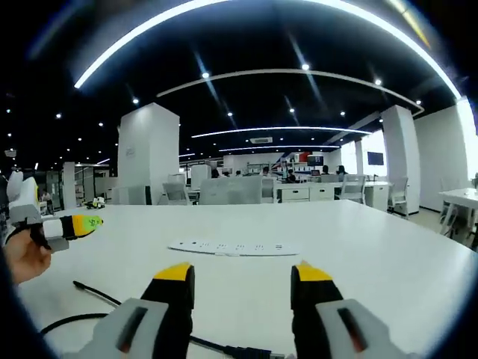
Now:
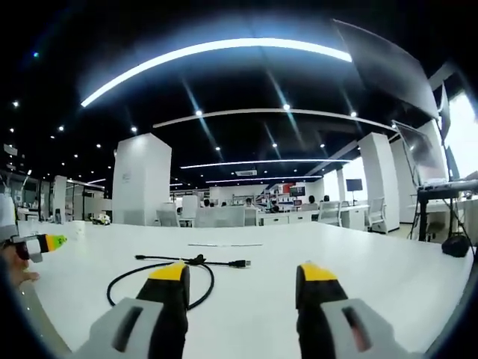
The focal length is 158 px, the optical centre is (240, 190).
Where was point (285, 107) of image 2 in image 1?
[304, 67]
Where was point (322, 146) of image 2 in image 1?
[342, 114]
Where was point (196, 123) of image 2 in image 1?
[204, 87]
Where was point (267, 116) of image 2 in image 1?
[283, 77]
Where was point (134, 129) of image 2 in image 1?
[135, 101]
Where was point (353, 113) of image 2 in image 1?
[377, 81]
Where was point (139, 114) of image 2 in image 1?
[140, 84]
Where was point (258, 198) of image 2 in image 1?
[273, 166]
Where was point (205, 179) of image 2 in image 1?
[218, 147]
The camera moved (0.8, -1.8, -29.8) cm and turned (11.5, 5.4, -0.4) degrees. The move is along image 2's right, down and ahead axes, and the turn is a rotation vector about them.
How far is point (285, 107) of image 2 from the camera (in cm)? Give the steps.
Same point in image 1: (304, 67)
Lens distortion: too large to triangulate
Depth ≈ 247.0 cm
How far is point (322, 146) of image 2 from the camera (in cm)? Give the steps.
Same point in image 1: (342, 114)
Lens distortion: too large to triangulate
Depth ≈ 438.7 cm
